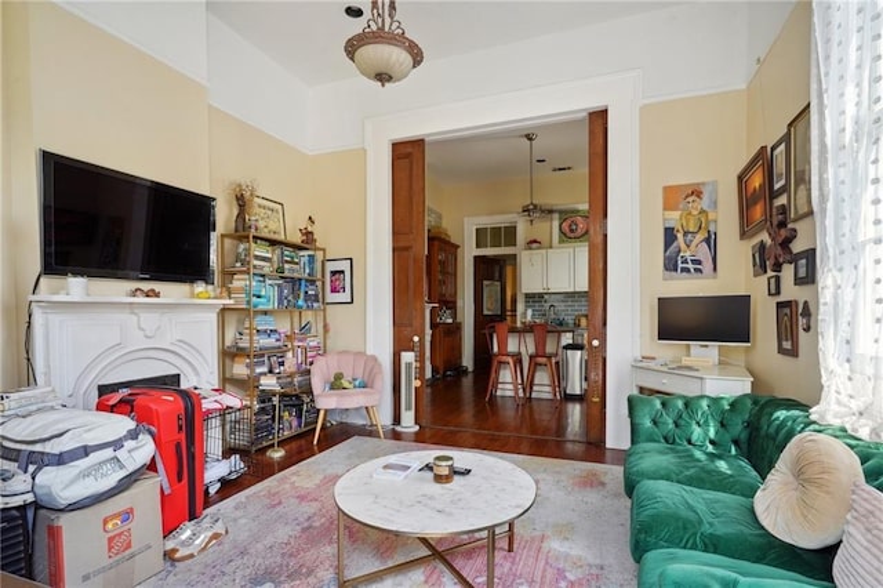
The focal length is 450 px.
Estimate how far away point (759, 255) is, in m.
3.10
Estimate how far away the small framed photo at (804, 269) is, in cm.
238.7
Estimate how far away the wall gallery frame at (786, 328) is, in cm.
264.5
